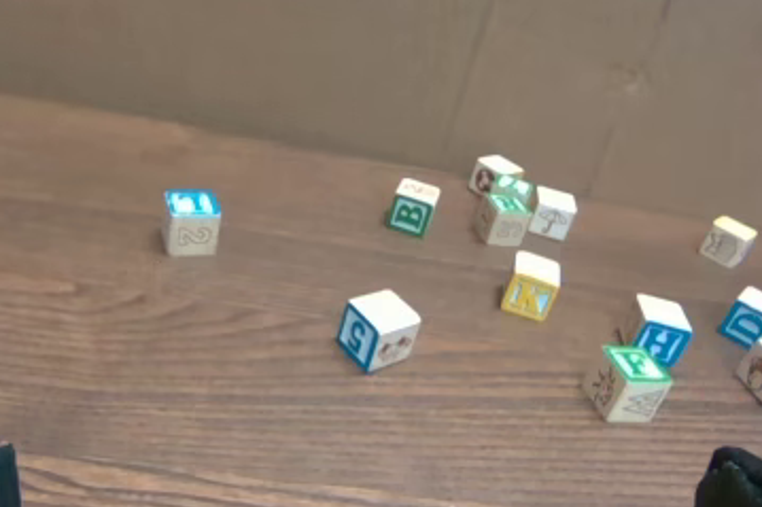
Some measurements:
### Exceeds 22 mm in width: the green-faced cube at (629, 378)? Write 1 for yes and 0 for no.
1

### Checking: how far is the green-faced cube at (629, 378) from my camera right now? Measure in mm.
371 mm

